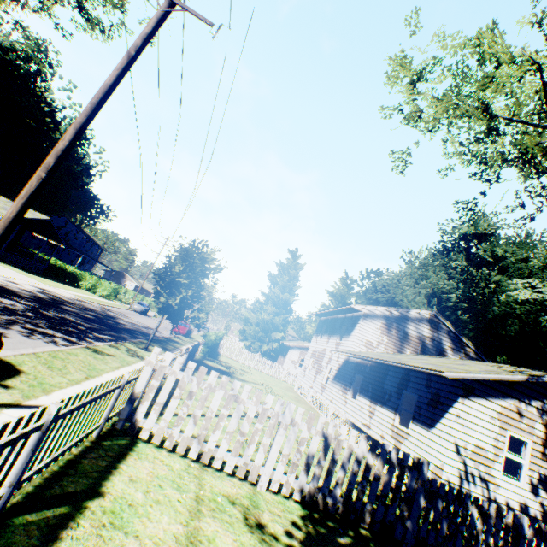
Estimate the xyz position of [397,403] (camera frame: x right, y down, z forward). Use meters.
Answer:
(5.80, 6.08, 12.76)

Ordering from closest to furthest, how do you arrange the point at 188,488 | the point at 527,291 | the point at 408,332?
the point at 188,488
the point at 408,332
the point at 527,291

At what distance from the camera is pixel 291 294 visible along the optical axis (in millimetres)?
50062

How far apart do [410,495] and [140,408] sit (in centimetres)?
680

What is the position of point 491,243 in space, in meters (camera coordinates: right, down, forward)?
(26.95, -3.74, 33.75)

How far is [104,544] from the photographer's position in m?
3.40

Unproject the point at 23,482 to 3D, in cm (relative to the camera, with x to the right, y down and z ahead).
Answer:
(-319, 267, 349)

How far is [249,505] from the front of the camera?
548 centimetres

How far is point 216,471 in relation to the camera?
6223 millimetres

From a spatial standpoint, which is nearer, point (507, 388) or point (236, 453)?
point (236, 453)

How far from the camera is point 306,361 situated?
28266 millimetres

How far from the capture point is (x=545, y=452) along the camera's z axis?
9.97 meters

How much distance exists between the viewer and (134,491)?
14.8 ft

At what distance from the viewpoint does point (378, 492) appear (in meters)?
9.27

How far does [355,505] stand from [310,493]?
3.69ft

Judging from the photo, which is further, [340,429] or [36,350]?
[36,350]

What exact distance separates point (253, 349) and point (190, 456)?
4345 cm

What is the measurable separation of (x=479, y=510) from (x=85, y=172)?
9480cm

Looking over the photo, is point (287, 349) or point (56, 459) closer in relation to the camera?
point (56, 459)

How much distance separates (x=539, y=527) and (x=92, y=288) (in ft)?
154

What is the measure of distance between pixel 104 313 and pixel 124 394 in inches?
841

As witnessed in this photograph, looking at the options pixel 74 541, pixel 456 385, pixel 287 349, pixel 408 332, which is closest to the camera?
pixel 74 541

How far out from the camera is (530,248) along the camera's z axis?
33969mm
